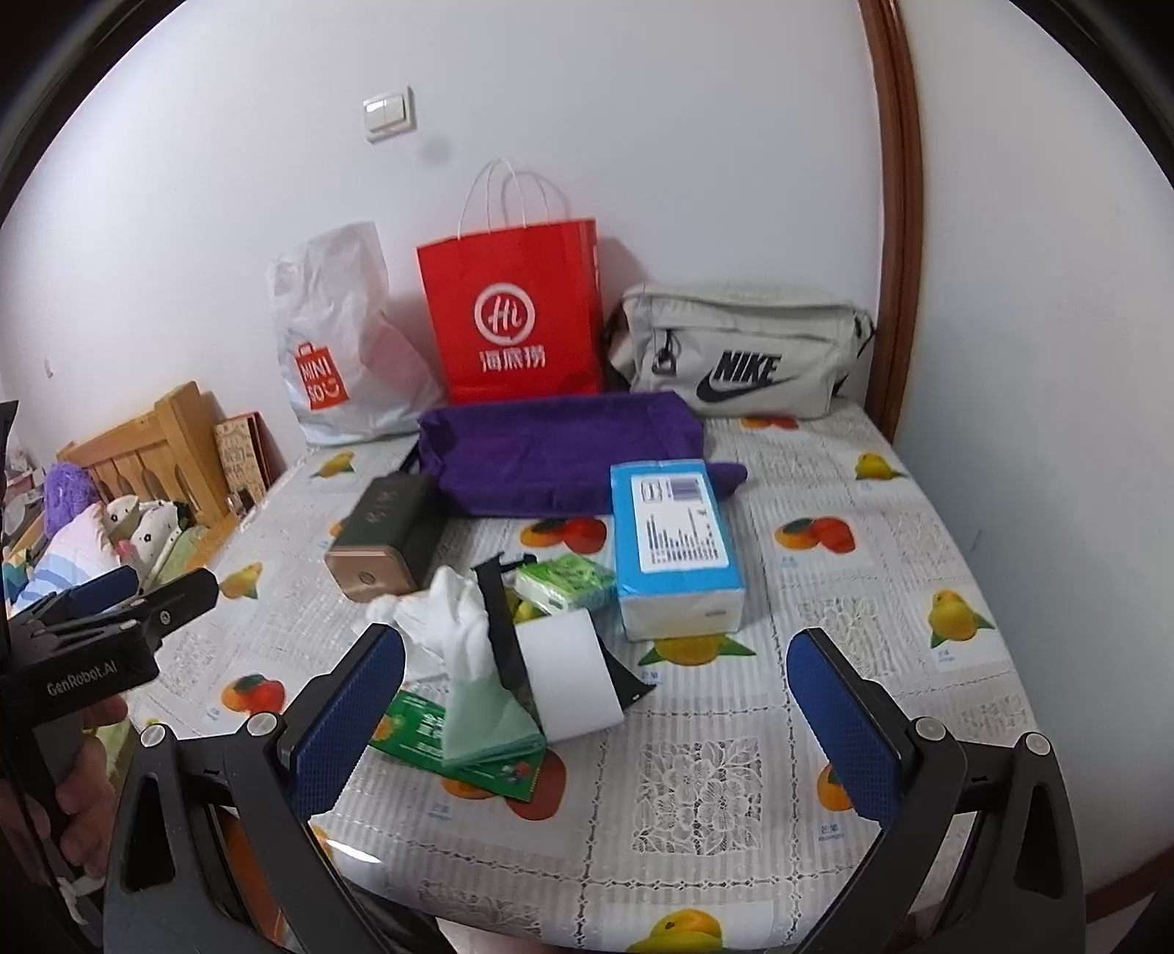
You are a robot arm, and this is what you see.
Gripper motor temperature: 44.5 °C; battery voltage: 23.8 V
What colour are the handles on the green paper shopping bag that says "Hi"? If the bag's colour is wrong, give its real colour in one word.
Red
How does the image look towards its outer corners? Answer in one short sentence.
The corners are dark, with a curved black edge from the wide-angle lens.
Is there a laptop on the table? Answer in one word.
No
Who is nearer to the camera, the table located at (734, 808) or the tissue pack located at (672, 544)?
table
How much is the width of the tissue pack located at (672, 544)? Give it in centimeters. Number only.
8.9
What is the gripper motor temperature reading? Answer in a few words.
44.5 °C
